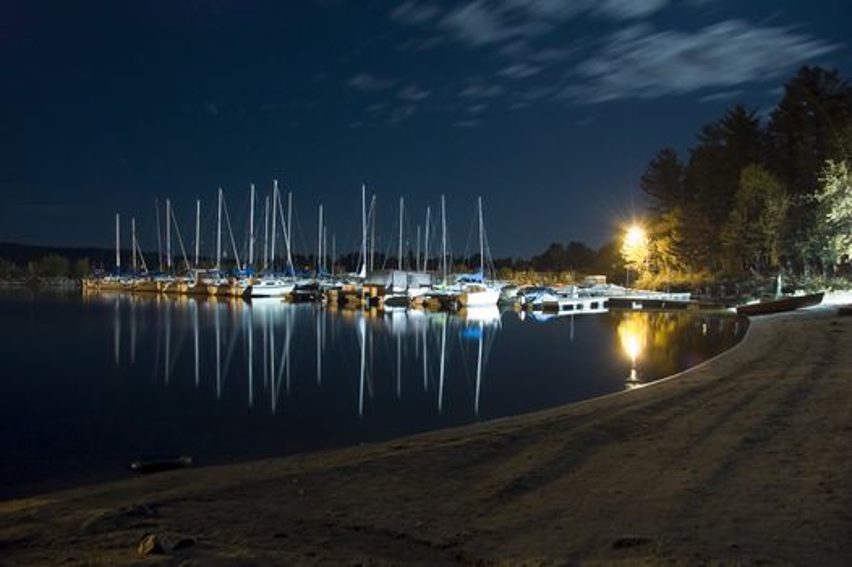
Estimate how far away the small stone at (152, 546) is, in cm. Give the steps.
Edge pixels: (137, 545), (168, 545)
Real size ≈ 32.7 cm
Size in pixels = 168 - 137 = 31 px
Focal length ≈ 710 px
Depth = focal length * real size / size in pixels = 710 * 32.7 / 31 = 748.9 cm
